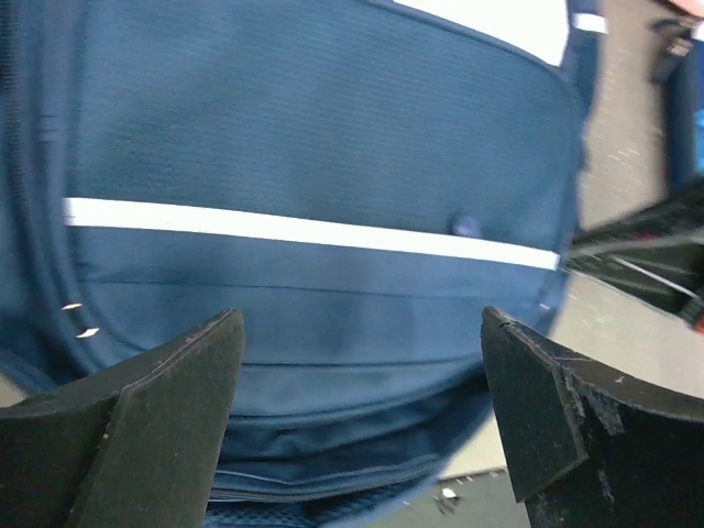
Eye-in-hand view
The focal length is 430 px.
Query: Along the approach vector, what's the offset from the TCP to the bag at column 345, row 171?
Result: Approximately 65mm.
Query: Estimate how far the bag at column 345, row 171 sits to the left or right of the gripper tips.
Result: Left by 7mm.
